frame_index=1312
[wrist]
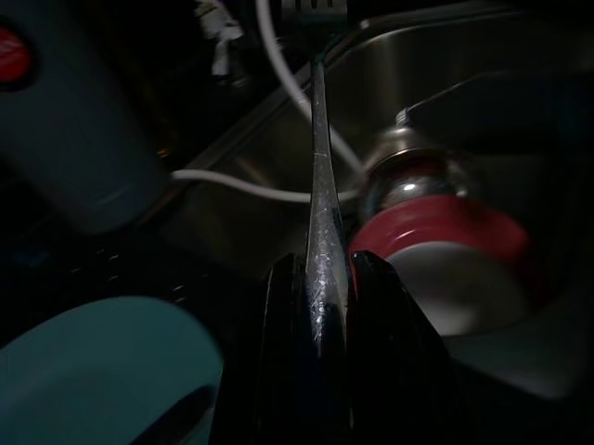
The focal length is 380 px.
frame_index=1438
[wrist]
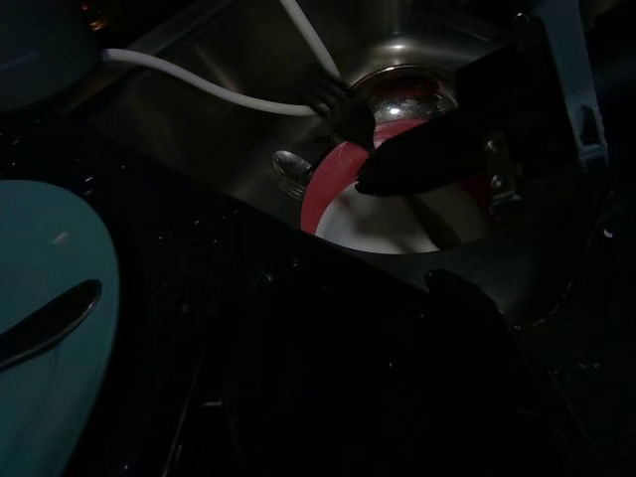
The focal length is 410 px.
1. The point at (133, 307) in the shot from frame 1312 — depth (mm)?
Roughly 258 mm from the viewpoint.
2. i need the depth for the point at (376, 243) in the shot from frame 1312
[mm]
Roughly 420 mm from the viewpoint.
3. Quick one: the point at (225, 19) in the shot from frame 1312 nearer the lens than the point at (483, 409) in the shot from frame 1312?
Nope
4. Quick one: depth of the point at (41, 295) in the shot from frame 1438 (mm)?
Roughly 188 mm.
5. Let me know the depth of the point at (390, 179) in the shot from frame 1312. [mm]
Depth: 522 mm.
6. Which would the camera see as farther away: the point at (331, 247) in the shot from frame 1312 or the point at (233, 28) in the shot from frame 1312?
The more distant is the point at (233, 28) in the shot from frame 1312.
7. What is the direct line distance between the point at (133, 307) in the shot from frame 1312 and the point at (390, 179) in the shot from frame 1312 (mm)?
approx 373 mm
